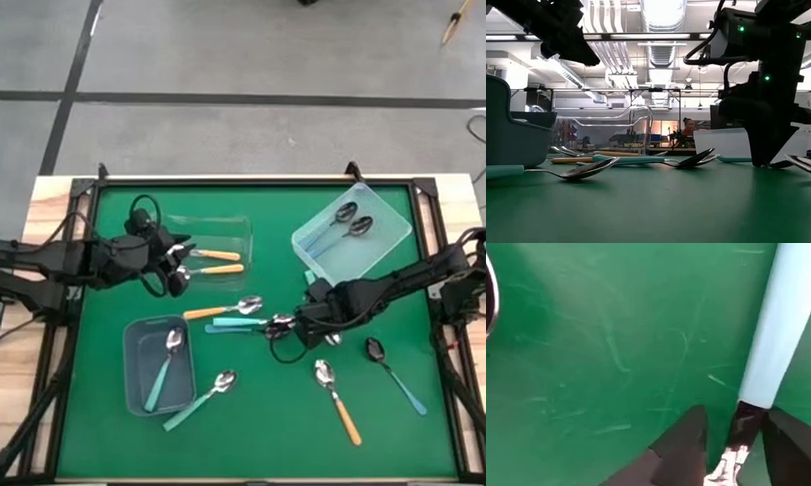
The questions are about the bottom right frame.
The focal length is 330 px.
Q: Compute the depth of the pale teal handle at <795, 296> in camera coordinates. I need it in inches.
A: About 3.5 in.
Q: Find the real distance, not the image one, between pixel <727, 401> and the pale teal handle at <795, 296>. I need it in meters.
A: About 0.037 m.
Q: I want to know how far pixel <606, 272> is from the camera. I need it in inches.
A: About 4.0 in.
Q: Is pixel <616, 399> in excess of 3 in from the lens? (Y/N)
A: Y.
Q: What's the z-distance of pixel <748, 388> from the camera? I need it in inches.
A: About 3.8 in.
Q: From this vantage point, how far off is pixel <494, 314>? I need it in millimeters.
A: About 97 mm.
